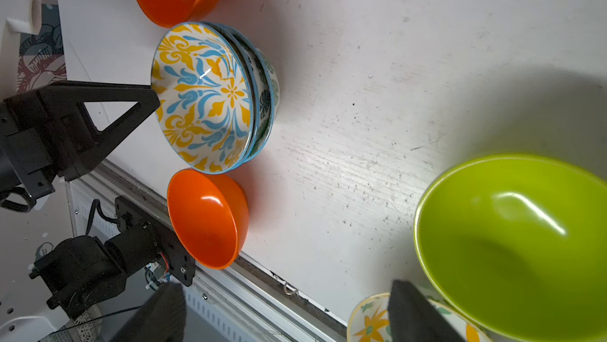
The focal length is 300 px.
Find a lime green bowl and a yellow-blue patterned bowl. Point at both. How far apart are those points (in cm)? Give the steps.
Lime green bowl: pixel (536, 246), depth ≈ 20.1 cm
Yellow-blue patterned bowl: pixel (206, 111), depth ≈ 29.1 cm
Offset in the image plane ≈ 26.3 cm
Depth offset = 29.1 - 20.1 = 9.0 cm
Total distance = √(offset in the image plane² + depth offset²) = √(26.3² + 9.0²) = 27.8 cm
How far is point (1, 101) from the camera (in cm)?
20.3
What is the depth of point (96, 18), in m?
0.44
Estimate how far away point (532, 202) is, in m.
0.20
